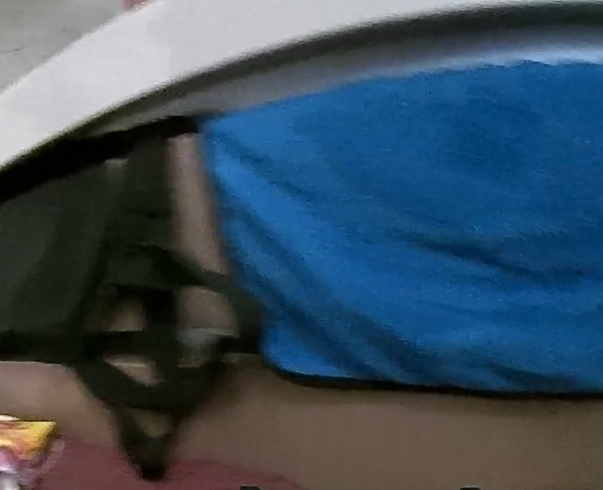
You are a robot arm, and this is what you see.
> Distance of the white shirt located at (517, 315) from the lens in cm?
no white shirt in this image
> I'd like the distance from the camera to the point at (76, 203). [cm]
34.7
